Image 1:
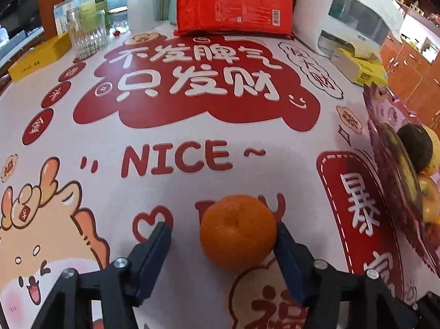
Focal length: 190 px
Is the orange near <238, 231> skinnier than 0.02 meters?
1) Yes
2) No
2
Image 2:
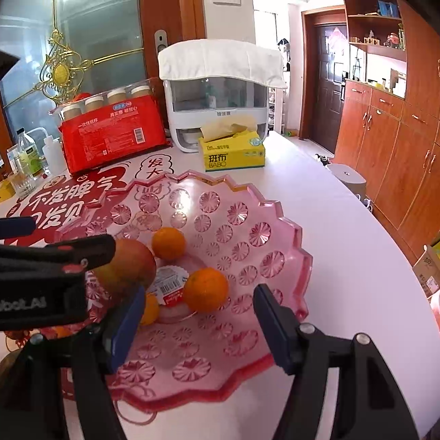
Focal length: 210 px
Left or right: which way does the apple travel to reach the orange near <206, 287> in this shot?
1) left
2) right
2
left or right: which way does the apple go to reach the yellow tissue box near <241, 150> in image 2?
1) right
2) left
1
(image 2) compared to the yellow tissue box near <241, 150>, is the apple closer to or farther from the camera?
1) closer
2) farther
1
